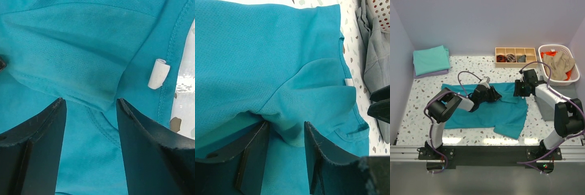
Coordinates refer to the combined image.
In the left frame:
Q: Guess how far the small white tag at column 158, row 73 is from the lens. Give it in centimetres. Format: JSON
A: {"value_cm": 17.7}
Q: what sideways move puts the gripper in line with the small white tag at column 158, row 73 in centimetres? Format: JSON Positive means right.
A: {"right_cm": 6.1}
